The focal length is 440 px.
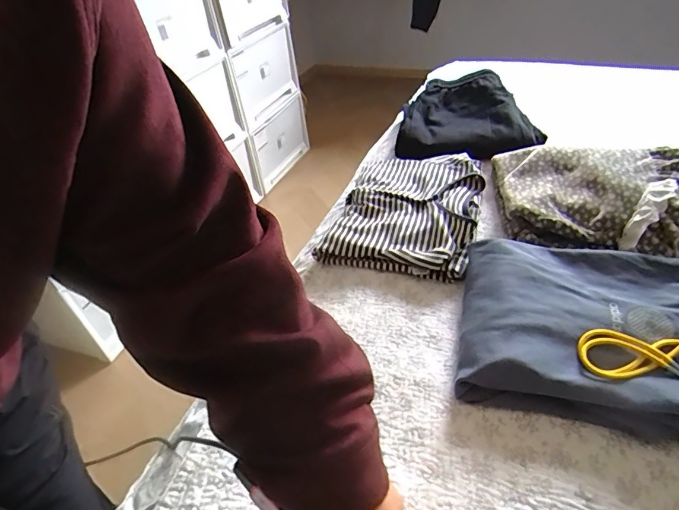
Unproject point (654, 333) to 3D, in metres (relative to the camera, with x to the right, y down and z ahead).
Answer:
(0.336, 0.084, 0.444)

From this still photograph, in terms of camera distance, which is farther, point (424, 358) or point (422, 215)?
point (422, 215)

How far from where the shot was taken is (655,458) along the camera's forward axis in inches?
15.27

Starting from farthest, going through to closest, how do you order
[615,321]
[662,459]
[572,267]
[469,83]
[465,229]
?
[469,83]
[465,229]
[572,267]
[615,321]
[662,459]

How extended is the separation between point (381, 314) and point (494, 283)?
5.66 inches

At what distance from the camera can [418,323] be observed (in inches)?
21.21

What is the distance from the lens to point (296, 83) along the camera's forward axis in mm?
1973

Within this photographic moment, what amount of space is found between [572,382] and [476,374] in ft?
0.298

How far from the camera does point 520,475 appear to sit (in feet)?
1.274

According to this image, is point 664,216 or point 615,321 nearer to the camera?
point 615,321

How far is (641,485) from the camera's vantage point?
37.4 cm

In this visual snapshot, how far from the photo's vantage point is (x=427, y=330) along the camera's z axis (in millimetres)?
528

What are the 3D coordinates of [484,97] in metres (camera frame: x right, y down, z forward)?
(0.308, -0.333, 0.913)

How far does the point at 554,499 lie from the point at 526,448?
0.047 meters

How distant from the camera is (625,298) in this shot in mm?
483

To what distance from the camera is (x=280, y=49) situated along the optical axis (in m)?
1.873

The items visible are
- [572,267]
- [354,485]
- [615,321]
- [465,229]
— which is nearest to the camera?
[354,485]

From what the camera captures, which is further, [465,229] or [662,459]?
[465,229]

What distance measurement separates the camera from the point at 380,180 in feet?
2.494

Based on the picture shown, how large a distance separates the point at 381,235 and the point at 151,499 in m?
0.403

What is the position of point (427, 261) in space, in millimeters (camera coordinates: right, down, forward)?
(118, 8, 583)

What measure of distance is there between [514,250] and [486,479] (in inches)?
10.79

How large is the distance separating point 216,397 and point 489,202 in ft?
1.859
